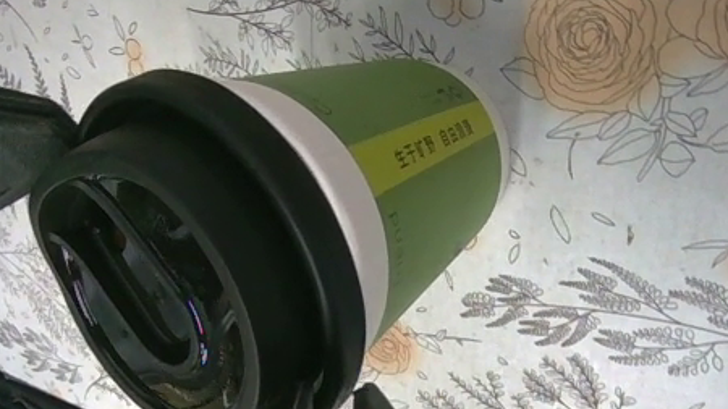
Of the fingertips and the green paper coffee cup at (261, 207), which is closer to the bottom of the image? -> the fingertips
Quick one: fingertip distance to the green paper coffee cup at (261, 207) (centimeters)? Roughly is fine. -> 4
